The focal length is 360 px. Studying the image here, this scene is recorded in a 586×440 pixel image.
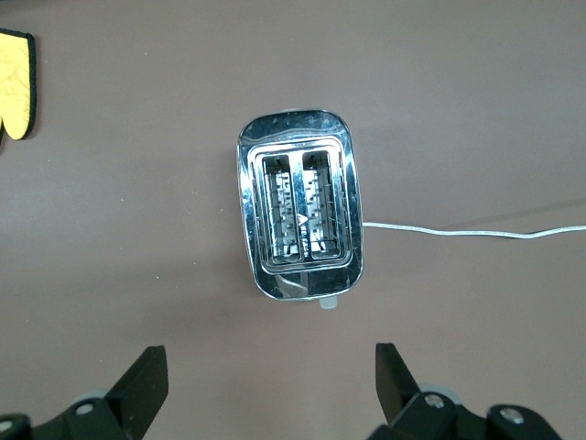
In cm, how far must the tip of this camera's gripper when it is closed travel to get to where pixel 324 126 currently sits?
34.4

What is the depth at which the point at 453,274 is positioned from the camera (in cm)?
64.8

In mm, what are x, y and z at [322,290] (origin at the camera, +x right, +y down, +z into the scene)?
(37, 91, 471)

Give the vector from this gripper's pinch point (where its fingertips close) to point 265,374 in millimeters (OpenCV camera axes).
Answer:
(-46, 226, 497)

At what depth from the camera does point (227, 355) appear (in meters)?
0.658

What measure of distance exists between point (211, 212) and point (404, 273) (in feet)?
1.209

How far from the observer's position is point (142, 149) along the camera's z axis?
2.069 ft

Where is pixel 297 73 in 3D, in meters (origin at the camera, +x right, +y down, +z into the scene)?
(0.003, -0.260, 0.622)

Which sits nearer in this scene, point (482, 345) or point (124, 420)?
point (124, 420)

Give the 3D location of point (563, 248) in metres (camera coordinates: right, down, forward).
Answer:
(0.494, 0.050, 0.645)

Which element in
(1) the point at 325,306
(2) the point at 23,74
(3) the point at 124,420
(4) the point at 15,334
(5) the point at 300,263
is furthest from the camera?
(4) the point at 15,334

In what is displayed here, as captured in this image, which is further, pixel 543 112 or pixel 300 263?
pixel 543 112

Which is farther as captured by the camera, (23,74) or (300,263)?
(23,74)

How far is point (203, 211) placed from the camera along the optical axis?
63.9 centimetres

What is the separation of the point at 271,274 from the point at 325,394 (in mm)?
334

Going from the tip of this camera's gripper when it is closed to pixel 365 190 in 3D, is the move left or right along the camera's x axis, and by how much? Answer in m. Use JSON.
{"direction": "right", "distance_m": 0.137}

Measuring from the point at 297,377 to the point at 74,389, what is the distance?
419 mm

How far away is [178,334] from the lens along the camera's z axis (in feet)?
2.147

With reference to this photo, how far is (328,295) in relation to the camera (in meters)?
0.472

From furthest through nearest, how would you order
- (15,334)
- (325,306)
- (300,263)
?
(15,334) → (325,306) → (300,263)

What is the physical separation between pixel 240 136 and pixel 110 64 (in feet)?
1.135

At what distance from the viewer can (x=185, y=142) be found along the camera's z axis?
630 millimetres

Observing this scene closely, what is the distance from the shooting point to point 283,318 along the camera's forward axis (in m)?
0.653

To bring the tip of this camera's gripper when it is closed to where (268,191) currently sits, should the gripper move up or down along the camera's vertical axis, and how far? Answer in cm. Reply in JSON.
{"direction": "up", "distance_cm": 10.0}

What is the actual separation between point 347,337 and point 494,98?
507mm

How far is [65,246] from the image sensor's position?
0.640 m

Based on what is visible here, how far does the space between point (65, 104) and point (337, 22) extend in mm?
503
